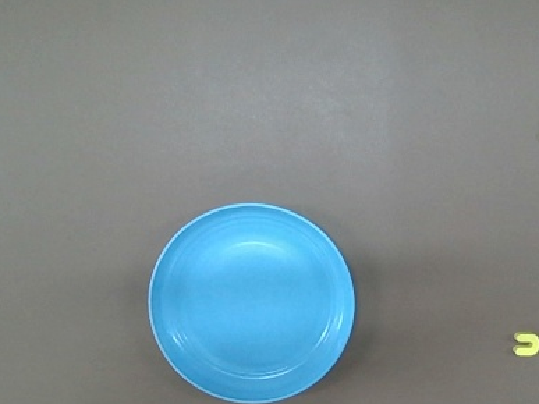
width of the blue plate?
Somewhere near 19.9 centimetres.

